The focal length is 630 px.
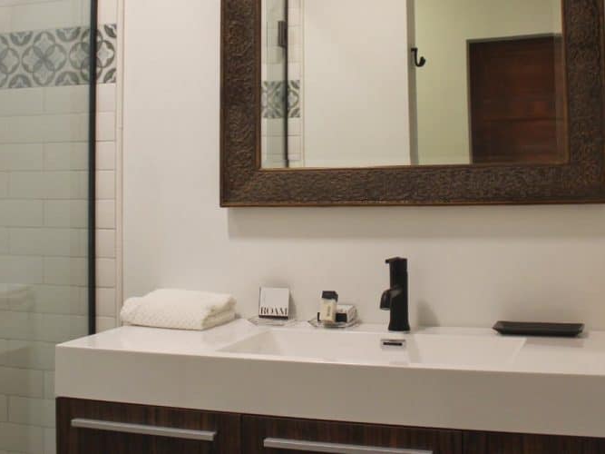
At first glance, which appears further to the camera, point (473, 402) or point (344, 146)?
point (344, 146)

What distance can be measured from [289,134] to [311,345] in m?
0.59

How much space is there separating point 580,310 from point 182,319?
1.03 meters

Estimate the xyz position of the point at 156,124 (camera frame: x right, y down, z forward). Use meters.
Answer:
(-0.45, -0.31, 1.92)

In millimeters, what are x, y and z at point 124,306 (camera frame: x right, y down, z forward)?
(-500, 223, 1753)

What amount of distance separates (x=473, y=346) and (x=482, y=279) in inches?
8.3

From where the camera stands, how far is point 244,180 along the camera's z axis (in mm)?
1803

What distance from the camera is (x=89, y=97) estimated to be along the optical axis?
1956 mm

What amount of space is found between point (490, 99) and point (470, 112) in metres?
0.06

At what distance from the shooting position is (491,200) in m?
1.63

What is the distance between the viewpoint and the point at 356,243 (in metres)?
1.75

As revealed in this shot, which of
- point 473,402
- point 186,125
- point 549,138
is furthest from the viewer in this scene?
point 186,125

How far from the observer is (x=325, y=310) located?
166cm

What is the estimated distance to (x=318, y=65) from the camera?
178cm

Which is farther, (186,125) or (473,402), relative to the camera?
(186,125)

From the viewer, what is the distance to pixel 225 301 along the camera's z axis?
1.74 meters

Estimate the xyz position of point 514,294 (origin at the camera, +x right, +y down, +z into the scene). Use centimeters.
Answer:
(55, 18, 164)

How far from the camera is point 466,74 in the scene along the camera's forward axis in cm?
166

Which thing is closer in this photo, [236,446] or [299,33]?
[236,446]

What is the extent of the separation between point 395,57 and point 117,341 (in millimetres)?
1042

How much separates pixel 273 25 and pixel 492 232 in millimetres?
849

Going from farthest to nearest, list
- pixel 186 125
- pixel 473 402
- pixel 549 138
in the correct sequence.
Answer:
pixel 186 125, pixel 549 138, pixel 473 402

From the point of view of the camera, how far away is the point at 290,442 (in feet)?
4.21
